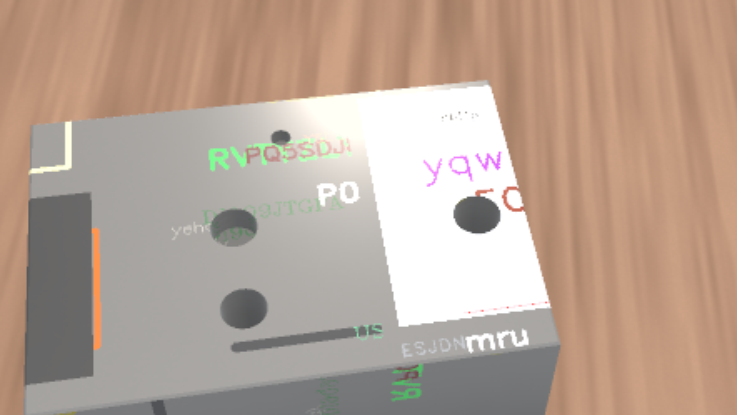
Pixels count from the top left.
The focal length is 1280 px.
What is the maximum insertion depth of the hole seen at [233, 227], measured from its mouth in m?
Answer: 0.006m.
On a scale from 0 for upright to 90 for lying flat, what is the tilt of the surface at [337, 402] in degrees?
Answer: 0°.
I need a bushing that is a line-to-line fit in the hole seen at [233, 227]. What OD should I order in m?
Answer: 0.009m.
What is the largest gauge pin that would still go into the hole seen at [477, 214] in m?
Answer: 0.010m.
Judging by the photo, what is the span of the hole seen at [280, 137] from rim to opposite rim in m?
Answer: 0.004m.
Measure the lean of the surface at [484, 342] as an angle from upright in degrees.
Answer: 89°.
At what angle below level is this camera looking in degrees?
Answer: 53°.
